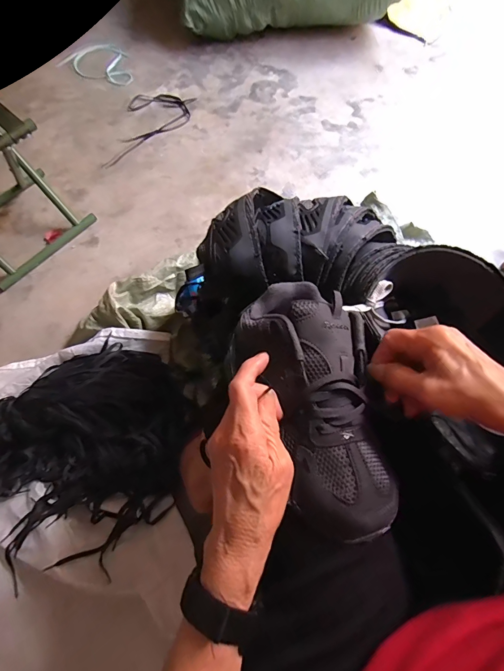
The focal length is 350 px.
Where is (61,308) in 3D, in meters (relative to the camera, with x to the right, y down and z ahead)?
(-0.490, -0.070, 0.904)

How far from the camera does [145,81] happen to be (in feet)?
3.891

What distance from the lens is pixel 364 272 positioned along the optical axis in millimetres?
454

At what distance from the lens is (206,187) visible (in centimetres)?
103.5

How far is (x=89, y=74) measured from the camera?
1215mm

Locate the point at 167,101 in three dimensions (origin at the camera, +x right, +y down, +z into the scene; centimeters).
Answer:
(-27.4, -76.4, 114.6)

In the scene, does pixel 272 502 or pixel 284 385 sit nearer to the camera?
pixel 272 502

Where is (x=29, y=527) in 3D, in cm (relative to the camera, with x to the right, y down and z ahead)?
(-40.5, 35.0, 63.9)

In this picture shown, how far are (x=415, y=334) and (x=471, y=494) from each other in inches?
5.68

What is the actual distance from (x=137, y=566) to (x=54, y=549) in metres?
0.151

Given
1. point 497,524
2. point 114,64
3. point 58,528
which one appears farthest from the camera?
point 114,64

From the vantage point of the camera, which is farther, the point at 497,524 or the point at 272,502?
the point at 497,524

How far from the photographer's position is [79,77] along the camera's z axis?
1.204 m

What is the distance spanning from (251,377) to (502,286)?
30.4 centimetres

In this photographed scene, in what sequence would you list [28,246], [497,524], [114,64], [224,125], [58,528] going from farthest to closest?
[114,64] > [224,125] > [28,246] > [58,528] > [497,524]

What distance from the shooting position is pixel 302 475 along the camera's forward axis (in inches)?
11.72

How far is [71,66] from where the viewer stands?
122.2 centimetres

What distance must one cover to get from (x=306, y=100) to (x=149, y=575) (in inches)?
52.95

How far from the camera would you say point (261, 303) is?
0.368m

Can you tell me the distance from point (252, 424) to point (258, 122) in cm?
112.1

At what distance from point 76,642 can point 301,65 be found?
5.470 ft

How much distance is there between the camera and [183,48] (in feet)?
4.171

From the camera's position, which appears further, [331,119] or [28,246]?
[331,119]
